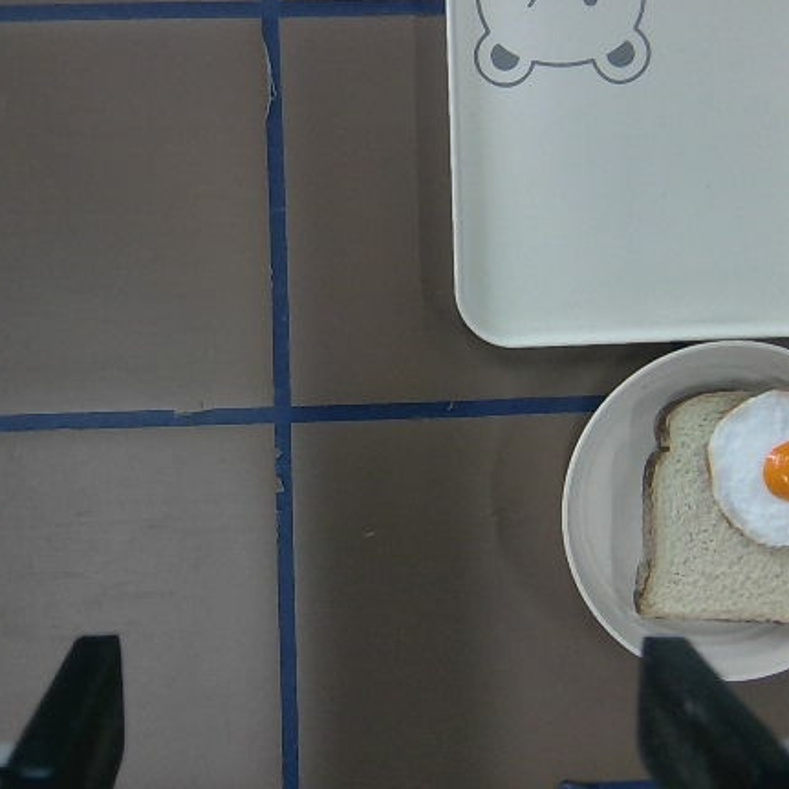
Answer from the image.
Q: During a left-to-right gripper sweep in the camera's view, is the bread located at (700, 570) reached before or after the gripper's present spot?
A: after
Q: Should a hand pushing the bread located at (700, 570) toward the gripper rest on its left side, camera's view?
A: no
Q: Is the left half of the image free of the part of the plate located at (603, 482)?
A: yes
